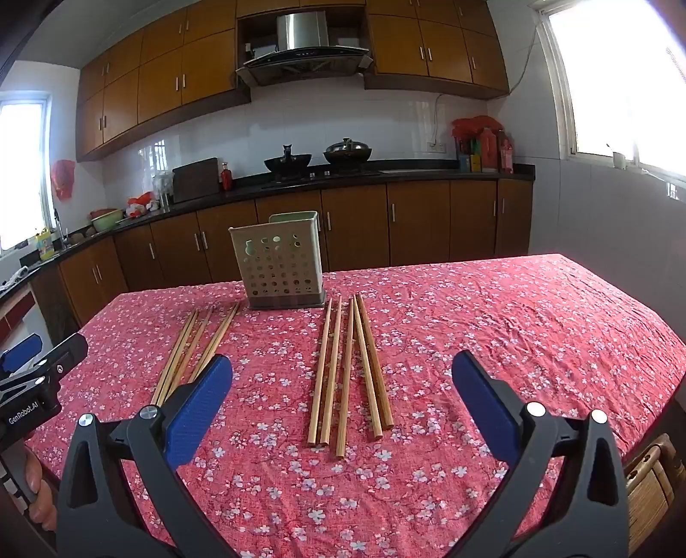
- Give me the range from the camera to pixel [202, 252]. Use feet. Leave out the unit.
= 4.7
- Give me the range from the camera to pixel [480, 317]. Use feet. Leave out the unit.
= 1.1
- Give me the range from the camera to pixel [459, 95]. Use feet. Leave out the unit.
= 5.5
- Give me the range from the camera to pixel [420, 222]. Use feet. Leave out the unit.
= 5.0
